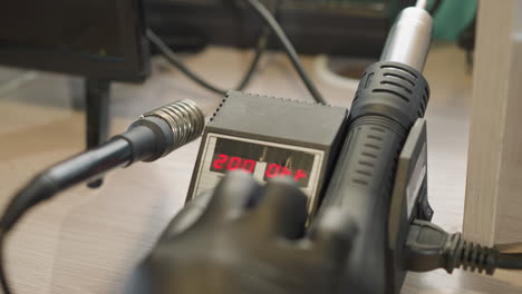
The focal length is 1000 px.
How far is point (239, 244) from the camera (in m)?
0.565
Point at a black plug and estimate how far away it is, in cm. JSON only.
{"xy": [445, 251], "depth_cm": 67.3}
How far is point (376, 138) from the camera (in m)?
0.649
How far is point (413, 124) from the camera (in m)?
0.675
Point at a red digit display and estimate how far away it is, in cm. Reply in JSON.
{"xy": [250, 168], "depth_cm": 66.5}
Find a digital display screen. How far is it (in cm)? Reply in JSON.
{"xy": [262, 160], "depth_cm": 66.3}
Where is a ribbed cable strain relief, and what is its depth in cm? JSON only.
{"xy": [471, 256], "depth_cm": 67.9}
